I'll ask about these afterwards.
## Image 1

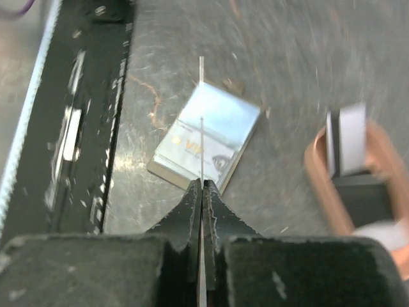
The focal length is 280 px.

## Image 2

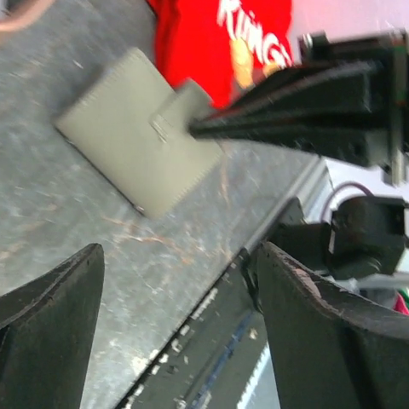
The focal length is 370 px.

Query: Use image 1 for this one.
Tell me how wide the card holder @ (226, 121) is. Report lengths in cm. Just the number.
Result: 10.2
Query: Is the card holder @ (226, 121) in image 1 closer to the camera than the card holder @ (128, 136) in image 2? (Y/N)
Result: N
